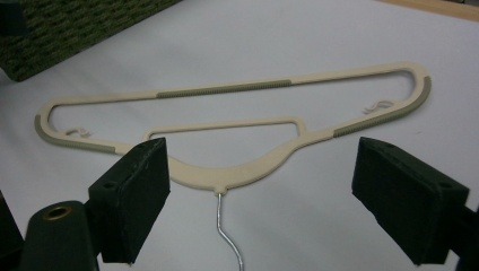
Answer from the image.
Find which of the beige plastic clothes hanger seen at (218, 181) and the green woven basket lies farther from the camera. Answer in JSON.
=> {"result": "green woven basket"}
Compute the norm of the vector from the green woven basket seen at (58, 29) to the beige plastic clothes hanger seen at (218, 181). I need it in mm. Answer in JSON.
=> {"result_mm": 310}
